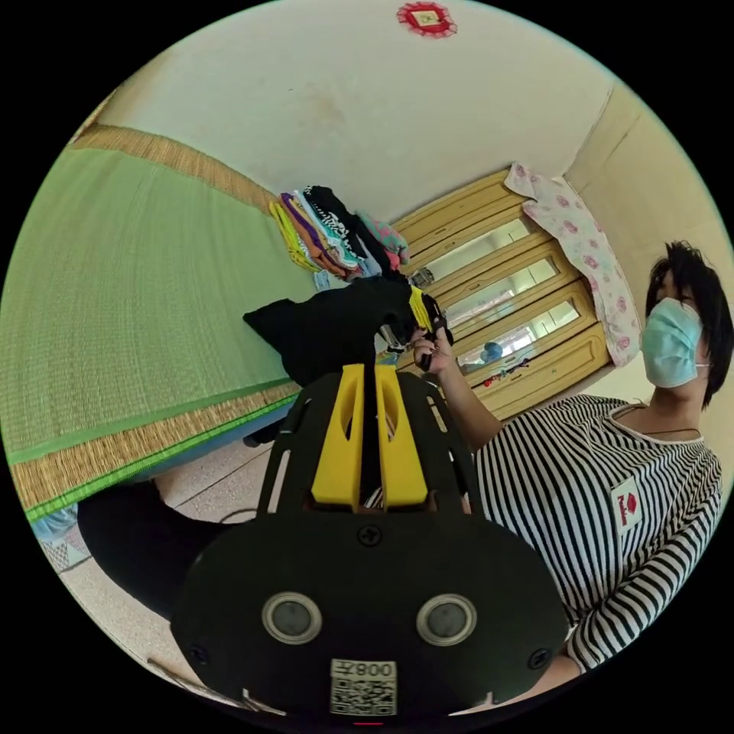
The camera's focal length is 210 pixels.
pixel column 544, row 388 vs pixel column 254, row 500, which is further away
Options: pixel column 254, row 500 | pixel column 544, row 388
pixel column 544, row 388
Not the pixel distance, the real one: how far is pixel column 326, row 280 from pixel column 254, row 500?
Options: 117.7 cm | 174.0 cm | 53.8 cm | 79.6 cm
117.7 cm
Checking: how far is pixel column 222, row 323 from pixel column 460, row 309?
Options: 106.5 cm | 195.1 cm
195.1 cm
Distance, pixel column 544, row 388 to pixel column 466, row 342?
Options: 44.8 cm | 21.4 cm | 93.5 cm | 195.2 cm
93.5 cm
For this image, determine the depth of pixel column 222, row 323.
Options: 65.3 cm | 45.0 cm | 31.1 cm
45.0 cm
